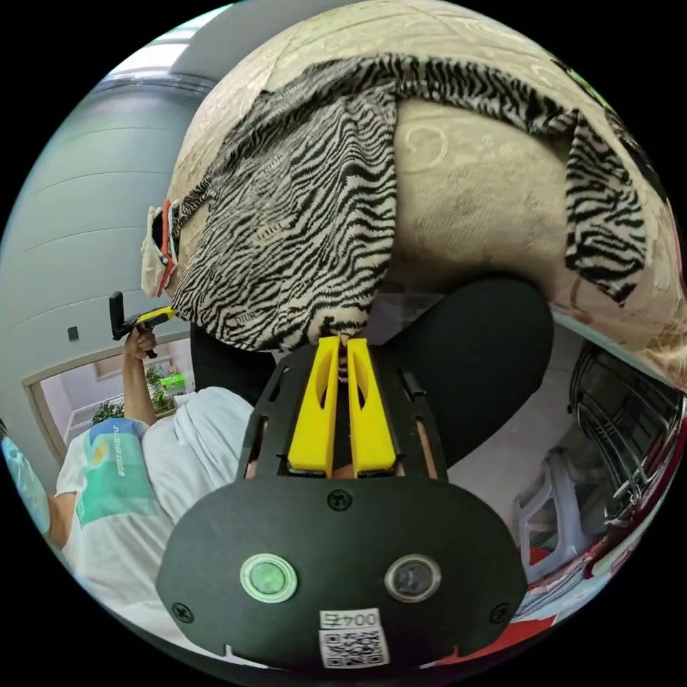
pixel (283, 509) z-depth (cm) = 4.2
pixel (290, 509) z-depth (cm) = 4.2
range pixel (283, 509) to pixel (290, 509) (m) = 0.002
